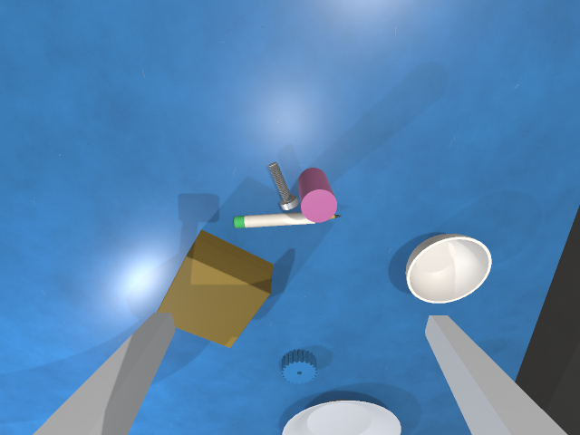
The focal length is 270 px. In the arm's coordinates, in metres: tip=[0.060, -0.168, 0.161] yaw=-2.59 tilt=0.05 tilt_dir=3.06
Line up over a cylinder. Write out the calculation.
Cylinder: pixel (316, 196)
Spot straight below the gripper: (291, 177)
Offset right in the picture ≈ 0.021 m
Offset up in the picture ≈ 0.005 m (as if seen from straight overhead; perspective puts the point's pixel below the landing spot)
Picture right, in the arm's axes = (cos(yaw), sin(yaw)) = (cos(-2.59), sin(-2.59)) = (-0.852, -0.524)
Picture up, in the arm's axes = (-sin(yaw), cos(yaw)) = (0.524, -0.852)
Move = offset right × picture right + offset up × picture up = 0.021 × (-0.852, -0.524) + 0.005 × (0.524, -0.852) = (-0.015, -0.015) m
Target = tip + move = (0.060, -0.168) + (-0.015, -0.015) = (0.045, -0.183) m
Distance to move = √((-0.015)² + (-0.015)²) = 0.021 m
Lined up to begin with (within 0.02 m)? 0.021 ≥ 0.02, so no
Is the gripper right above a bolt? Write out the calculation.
Bolt: pixel (284, 188)
Spot straight below the gripper: (291, 177)
Offset right in the picture ≈ -0.007 m
Offset up in the picture ≈ -0.006 m
Picture right, in the arm's axes = (cos(yaw), sin(yaw)) = (cos(-2.59), sin(-2.59)) = (-0.852, -0.524)
Picture up, in the arm's axes = (-sin(yaw), cos(yaw)) = (0.524, -0.852)
Move = offset right × picture right + offset up × picture up = -0.007 × (-0.852, -0.524) + (-0.006) × (0.524, -0.852) = (0.003, 0.009) m
Target = tip + move = (0.060, -0.168) + (0.003, 0.009) = (0.063, -0.159) m
Distance to move = √(0.003² + 0.009²) = 0.009 m
Lined up (within 0.02 m)? 0.009 < 0.02, so yes
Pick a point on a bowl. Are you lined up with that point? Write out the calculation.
Bowl: pixel (447, 267)
Spot straight below the gripper: (291, 177)
Offset right in the picture ≈ 0.190 m
Offset up in the picture ≈ -0.115 m
Picture right, in the arm's axes = (cos(yaw), sin(yaw)) = (cos(-2.59), sin(-2.59)) = (-0.852, -0.524)
Picture up, in the arm's axes = (-sin(yaw), cos(yaw)) = (0.524, -0.852)
Move = offset right × picture right + offset up × picture up = 0.190 × (-0.852, -0.524) + (-0.115) × (0.524, -0.852) = (-0.222, -0.002) m
Target = tip + move = (0.060, -0.168) + (-0.222, -0.002) = (-0.162, -0.170) m
Distance to move = √((-0.222)² + (-0.002)²) = 0.222 m
Lined up (within 0.02 m)? 0.222 ≥ 0.02, so no
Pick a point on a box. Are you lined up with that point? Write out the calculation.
Box: pixel (217, 290)
Spot straight below the gripper: (291, 177)
Offset right in the picture ≈ -0.077 m
Offset up in the picture ≈ -0.103 m
Picture right, in the arm's axes = (cos(yaw), sin(yaw)) = (cos(-2.59), sin(-2.59)) = (-0.852, -0.524)
Picture up, in the arm's axes = (-sin(yaw), cos(yaw)) = (0.524, -0.852)
Move = offset right × picture right + offset up × picture up = -0.077 × (-0.852, -0.524) + (-0.103) × (0.524, -0.852) = (0.012, 0.128) m
Target = tip + move = (0.060, -0.168) + (0.012, 0.128) = (0.072, -0.040) m
Distance to move = √(0.012² + 0.128²) = 0.129 m
Lined up (within 0.02 m)? 0.129 ≥ 0.02, so no
